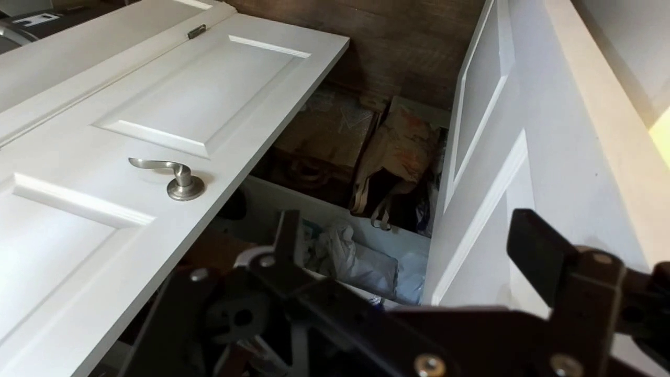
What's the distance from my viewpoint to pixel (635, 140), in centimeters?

23.5

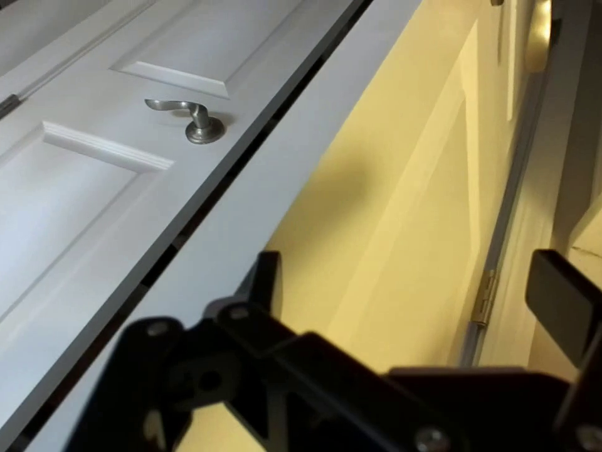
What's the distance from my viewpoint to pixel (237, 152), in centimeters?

84.1

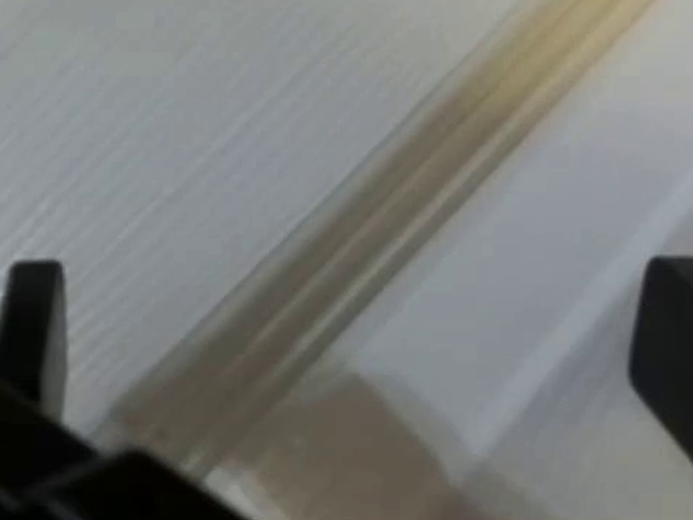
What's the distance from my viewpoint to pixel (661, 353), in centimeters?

16.5

